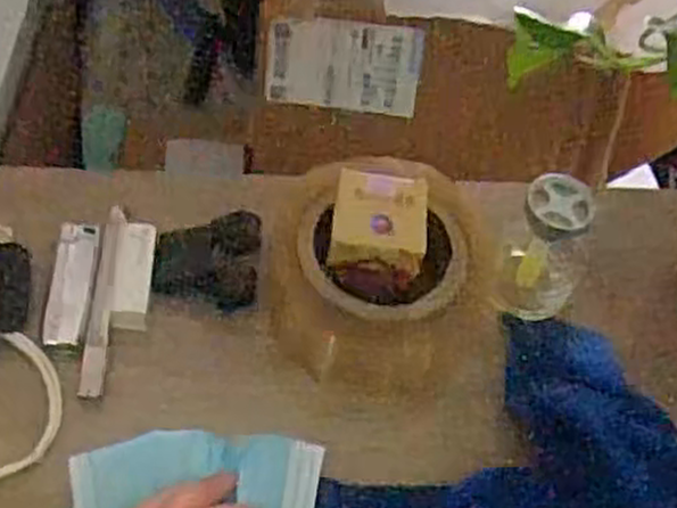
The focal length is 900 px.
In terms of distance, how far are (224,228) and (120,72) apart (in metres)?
0.68

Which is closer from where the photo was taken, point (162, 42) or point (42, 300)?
point (42, 300)

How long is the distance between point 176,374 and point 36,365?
2.92 inches

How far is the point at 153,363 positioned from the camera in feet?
1.60

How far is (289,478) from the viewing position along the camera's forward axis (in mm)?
429

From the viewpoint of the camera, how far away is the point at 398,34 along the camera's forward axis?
74.8 cm

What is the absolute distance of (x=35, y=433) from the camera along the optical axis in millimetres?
454

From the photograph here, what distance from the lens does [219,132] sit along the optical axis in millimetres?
1204

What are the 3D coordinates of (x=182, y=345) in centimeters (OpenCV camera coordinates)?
(-8.7, 5.1, 49.5)

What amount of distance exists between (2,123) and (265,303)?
1.665 feet

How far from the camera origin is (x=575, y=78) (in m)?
0.74

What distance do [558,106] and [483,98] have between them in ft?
0.20

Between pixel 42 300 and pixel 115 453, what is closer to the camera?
pixel 115 453

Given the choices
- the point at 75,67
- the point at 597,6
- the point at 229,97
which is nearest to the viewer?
the point at 597,6

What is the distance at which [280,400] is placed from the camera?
48.8 cm

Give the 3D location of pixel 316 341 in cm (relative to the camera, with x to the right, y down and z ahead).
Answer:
(-1.2, 4.7, 48.6)

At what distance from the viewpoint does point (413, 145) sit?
0.79 metres

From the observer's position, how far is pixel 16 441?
0.45m

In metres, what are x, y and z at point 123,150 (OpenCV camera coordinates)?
(-0.276, -0.132, 1.142)

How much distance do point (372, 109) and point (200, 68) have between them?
0.46 m

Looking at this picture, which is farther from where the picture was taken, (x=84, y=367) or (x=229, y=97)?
(x=229, y=97)

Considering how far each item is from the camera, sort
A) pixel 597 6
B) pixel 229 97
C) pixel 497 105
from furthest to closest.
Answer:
1. pixel 229 97
2. pixel 497 105
3. pixel 597 6

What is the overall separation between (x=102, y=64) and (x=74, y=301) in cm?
68.7
